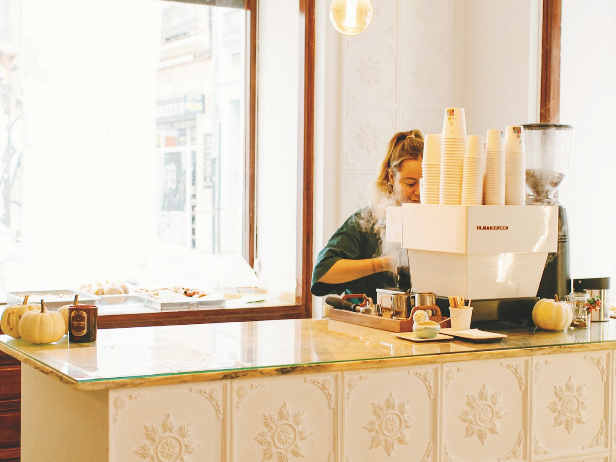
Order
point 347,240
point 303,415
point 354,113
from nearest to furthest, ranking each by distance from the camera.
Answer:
point 303,415 < point 347,240 < point 354,113

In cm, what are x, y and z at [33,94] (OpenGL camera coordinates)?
(-159, 79, -442)

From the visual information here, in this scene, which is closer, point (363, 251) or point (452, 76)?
point (363, 251)

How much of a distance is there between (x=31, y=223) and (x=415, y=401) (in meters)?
2.93

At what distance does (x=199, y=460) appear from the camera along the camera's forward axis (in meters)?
2.07

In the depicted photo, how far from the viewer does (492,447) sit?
243 cm

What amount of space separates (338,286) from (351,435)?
1.27m

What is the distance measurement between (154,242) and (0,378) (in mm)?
1377

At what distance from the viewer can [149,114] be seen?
475cm

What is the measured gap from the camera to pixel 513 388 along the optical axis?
2460 mm

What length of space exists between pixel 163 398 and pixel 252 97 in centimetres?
328

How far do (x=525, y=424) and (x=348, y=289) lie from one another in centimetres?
126

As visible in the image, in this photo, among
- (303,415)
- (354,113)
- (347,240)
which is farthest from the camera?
(354,113)

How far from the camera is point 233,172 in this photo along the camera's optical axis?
5001 millimetres

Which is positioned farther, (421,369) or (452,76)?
(452,76)

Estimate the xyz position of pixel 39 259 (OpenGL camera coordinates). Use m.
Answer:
(-1.56, -0.16, -4.46)

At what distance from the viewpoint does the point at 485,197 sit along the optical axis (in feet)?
8.97

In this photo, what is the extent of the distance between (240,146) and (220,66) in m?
0.53

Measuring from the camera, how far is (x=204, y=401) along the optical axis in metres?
2.07

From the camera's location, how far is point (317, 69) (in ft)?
14.7

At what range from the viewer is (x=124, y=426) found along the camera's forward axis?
6.47 feet

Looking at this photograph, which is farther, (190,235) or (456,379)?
(190,235)

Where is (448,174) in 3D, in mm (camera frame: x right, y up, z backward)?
(505, 202, -2716)
